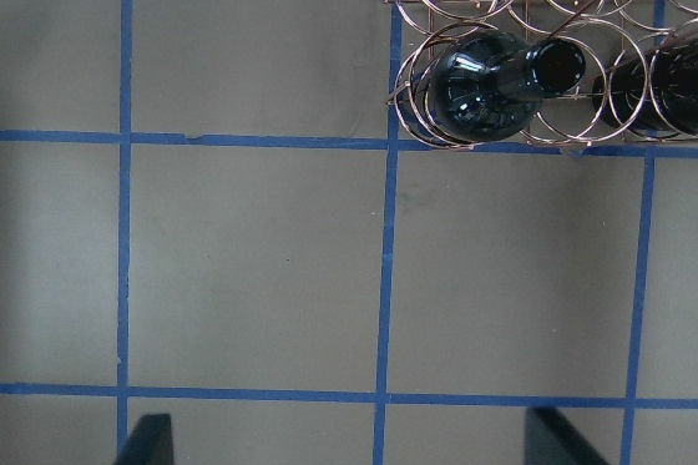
My fingers reach the wine bottle located at (489, 84) once I move 97 mm right, 115 mm up and 189 mm forward.
